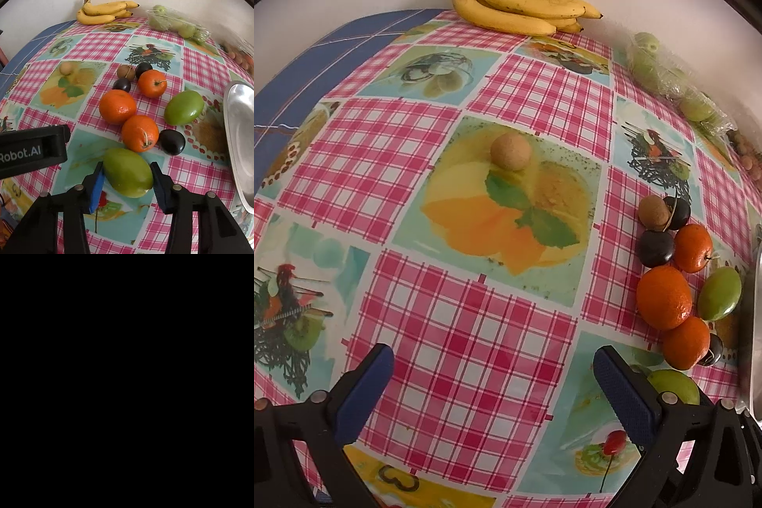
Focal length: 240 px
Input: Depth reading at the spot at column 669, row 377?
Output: 108 mm
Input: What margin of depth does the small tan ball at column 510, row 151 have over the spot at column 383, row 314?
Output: 20 mm
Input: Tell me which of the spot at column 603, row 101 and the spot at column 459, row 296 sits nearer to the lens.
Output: the spot at column 459, row 296
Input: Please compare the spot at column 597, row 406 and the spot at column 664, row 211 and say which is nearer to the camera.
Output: the spot at column 597, row 406
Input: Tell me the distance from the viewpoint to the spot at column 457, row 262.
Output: 135 mm
